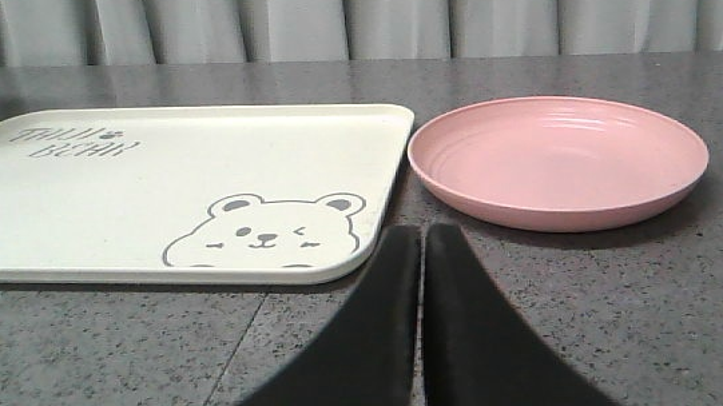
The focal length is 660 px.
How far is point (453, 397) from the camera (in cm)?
6.9
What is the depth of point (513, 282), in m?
0.351
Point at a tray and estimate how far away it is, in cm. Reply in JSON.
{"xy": [140, 195], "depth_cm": 47.0}
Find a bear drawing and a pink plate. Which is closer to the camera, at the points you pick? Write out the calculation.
Bear drawing: at (247, 230), depth: about 41.3 cm
Pink plate: at (545, 163), depth: about 47.9 cm
Comparison: 41.3 < 47.9
Closer to the camera: bear drawing
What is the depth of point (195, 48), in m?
0.849
